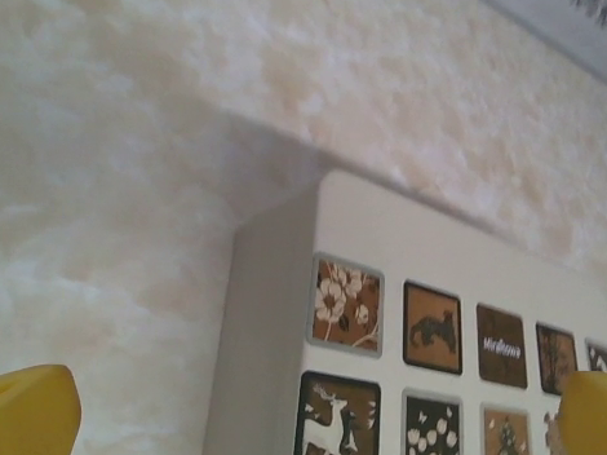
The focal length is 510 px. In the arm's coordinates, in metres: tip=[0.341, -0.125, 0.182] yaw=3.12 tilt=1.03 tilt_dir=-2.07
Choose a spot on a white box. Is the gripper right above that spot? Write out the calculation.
White box: at (407, 217)
Going straight down, the gripper lands at: (79, 411)
Offset right in the picture ≈ 0.115 m
Offset up in the picture ≈ 0.091 m
Picture right, in the arm's axes = (cos(yaw), sin(yaw)) = (cos(3.12), sin(3.12)) = (-1.000, 0.022)
Picture up, in the arm's axes = (-sin(yaw), cos(yaw)) = (-0.022, -1.000)
Move = offset right · picture right + offset up · picture up = 0.115 · (-1.000, 0.022) + 0.091 · (-0.022, -1.000) = (-0.117, -0.088) m
New position = tip + move = (0.341, -0.125) + (-0.117, -0.088) = (0.224, -0.213) m
Distance to move = √((-0.117)² + (-0.088)²) = 0.146 m
Lined up (within 0.02 m)? 0.146 ≥ 0.02, so no
